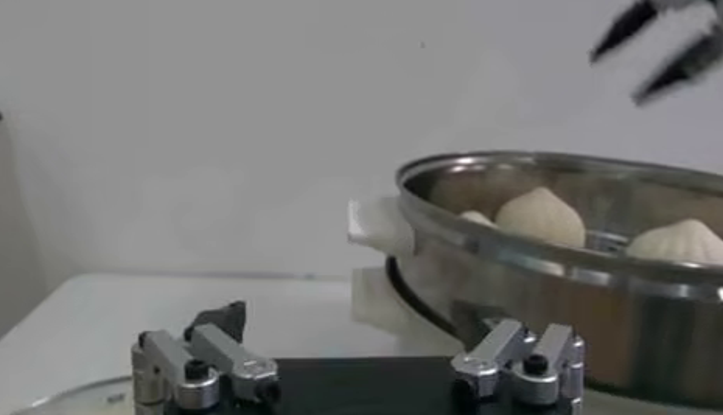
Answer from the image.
[request] how far away is point (271, 173) from the camera in this shot
Tell me briefly.
[reply] In this image, the depth of point (271, 173) is roughly 0.673 m.
[request] Is point (192, 108) less than 0.4 m from the camera?
[reply] no
[request] Tell me the distance from the viewpoint to the baozi at (541, 216). Tell me briefly.
[reply] The depth of the baozi at (541, 216) is 0.442 m.
[request] What distance separates the steamer at (599, 311) from the camera? Tell me briefly.
[reply] In camera coordinates, the steamer at (599, 311) has a depth of 0.262 m.
[request] quick q: point (689, 173) under 0.3 m from the cam?
[reply] no
[request] Compute the depth difference, point (577, 167) minus point (202, 397). Tell me briefly.
[reply] Point (577, 167) sits deeper in the scene than point (202, 397), by 0.343 m.
